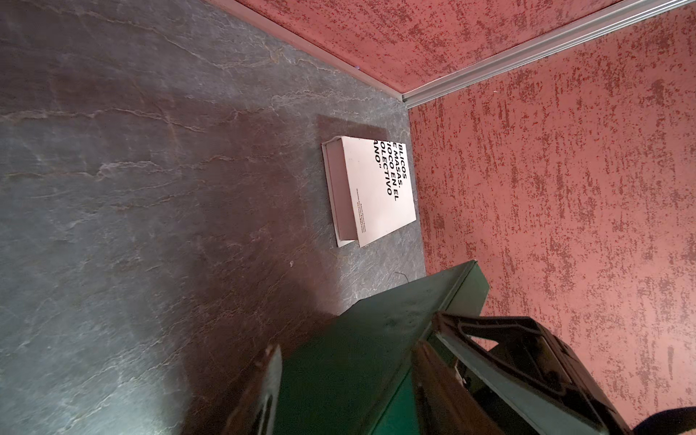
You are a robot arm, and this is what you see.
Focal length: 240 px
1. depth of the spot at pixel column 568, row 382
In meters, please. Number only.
0.132
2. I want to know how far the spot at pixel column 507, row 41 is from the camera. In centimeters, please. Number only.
50.6
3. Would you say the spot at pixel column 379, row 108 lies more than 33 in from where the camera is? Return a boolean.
false
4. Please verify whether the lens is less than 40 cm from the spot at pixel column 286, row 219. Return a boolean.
true
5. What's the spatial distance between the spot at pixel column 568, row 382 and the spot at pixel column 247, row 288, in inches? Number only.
10.5
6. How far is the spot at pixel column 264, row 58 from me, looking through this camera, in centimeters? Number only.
30.7
